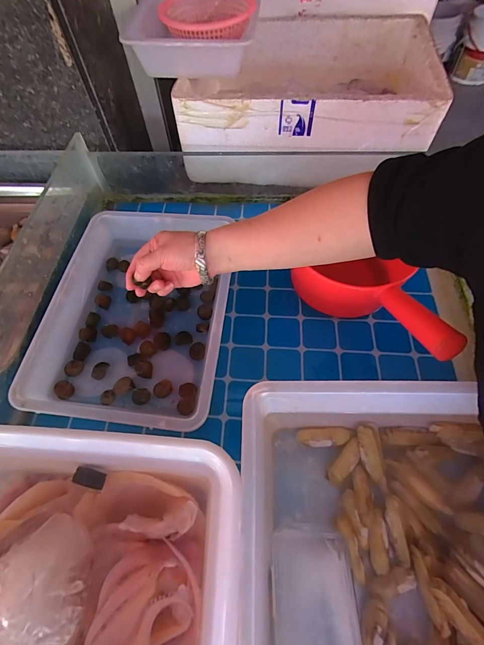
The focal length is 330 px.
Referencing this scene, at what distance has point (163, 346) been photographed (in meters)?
0.49

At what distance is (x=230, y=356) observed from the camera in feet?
1.67

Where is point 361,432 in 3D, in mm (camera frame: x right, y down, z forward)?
(136, 123, 405)

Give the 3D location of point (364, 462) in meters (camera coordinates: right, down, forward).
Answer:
(0.137, 0.157, 0.404)

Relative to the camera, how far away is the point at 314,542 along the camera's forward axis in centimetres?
33.4

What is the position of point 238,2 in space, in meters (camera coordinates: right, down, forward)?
(-0.010, -0.614, 0.589)

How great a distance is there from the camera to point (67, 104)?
1.763 feet

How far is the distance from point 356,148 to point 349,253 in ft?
1.01

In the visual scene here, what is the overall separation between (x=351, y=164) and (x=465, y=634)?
61.1cm

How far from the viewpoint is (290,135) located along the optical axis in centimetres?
56.7

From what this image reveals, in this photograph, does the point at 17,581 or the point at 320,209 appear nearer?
the point at 17,581

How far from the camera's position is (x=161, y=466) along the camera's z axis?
1.014 ft

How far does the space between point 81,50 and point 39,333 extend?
443 millimetres

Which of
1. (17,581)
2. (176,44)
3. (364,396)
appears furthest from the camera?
(176,44)

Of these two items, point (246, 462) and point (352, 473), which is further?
point (352, 473)

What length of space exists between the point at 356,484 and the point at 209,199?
54.1 centimetres

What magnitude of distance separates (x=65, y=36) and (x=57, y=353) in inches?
18.35

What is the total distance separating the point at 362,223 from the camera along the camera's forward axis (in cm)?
34.2

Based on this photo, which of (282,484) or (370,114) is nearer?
(282,484)

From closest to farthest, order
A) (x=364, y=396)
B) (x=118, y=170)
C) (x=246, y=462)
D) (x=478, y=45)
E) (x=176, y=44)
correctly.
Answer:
1. (x=246, y=462)
2. (x=364, y=396)
3. (x=176, y=44)
4. (x=118, y=170)
5. (x=478, y=45)

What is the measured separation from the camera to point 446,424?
40.7cm

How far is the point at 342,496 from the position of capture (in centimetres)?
39.6

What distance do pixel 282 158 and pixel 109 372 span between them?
453 mm
